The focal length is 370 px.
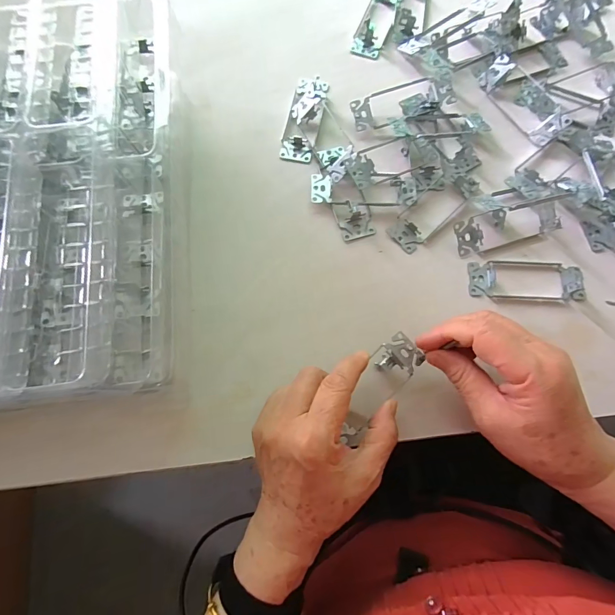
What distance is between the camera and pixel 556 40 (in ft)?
1.411

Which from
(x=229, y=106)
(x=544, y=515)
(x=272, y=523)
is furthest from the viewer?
(x=229, y=106)

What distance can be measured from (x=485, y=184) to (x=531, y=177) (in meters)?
0.042

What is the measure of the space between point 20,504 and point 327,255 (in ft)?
3.539

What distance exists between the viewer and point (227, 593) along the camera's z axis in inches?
10.85

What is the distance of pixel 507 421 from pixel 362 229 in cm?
21.0

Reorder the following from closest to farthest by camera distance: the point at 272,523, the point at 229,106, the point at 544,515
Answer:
1. the point at 272,523
2. the point at 544,515
3. the point at 229,106

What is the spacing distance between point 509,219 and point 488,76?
0.165 metres

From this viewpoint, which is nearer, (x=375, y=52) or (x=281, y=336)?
(x=281, y=336)

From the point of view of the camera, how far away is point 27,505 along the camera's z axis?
0.941 metres

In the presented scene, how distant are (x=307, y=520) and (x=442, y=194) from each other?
31.8cm

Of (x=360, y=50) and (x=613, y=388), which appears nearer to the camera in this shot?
(x=613, y=388)

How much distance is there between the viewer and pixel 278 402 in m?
0.287

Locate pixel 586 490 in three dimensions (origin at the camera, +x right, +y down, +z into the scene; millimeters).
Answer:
(184, 121, 243)

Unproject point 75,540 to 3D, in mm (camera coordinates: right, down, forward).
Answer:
(-648, 649, 1030)

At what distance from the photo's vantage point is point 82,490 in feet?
3.498

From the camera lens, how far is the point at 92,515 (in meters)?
1.076

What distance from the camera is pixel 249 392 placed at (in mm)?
327

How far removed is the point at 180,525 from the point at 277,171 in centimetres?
84.8

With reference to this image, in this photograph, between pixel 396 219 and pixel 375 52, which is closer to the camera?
pixel 396 219

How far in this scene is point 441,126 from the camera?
397 mm

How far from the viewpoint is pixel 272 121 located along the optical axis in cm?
40.1

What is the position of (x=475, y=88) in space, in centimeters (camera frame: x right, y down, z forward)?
(18.6, -24.3, 40.9)
